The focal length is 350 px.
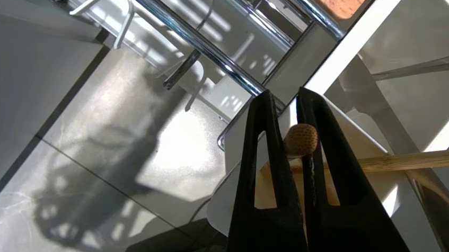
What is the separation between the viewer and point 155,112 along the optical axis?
0.74 meters

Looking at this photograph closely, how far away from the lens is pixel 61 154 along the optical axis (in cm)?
75.9

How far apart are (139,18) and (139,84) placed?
209mm

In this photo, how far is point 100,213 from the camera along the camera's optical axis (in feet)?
2.59

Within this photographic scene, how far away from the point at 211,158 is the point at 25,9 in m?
0.46

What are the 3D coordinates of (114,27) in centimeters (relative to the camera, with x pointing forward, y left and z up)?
(52.8, 16.0, 14.6)

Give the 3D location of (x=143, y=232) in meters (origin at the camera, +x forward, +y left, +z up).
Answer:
(0.803, 0.178, -0.239)

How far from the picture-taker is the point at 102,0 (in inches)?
20.45

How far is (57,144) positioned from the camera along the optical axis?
0.76m

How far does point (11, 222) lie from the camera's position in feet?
2.56

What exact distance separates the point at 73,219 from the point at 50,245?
0.253 ft

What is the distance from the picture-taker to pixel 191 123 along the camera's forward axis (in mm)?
744

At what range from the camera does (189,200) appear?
78.8 centimetres

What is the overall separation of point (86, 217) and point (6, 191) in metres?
0.16

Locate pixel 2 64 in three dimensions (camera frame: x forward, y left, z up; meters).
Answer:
(0.381, 0.226, 0.063)

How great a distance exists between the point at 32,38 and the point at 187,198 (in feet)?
1.58

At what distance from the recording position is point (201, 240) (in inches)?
31.82

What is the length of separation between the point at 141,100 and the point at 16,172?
0.29m
